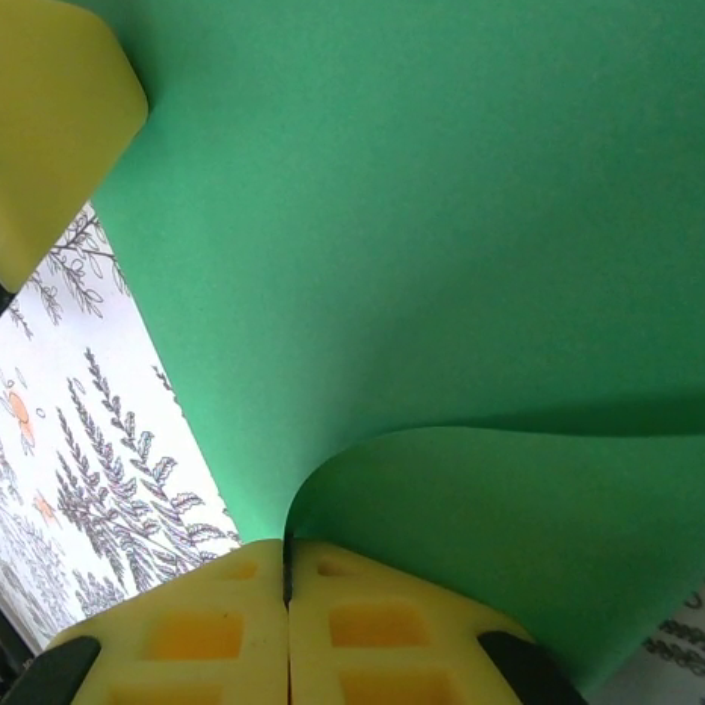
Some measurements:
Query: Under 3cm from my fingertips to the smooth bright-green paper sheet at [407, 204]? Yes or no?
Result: no
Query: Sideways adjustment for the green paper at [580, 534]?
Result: 2.9cm to the right
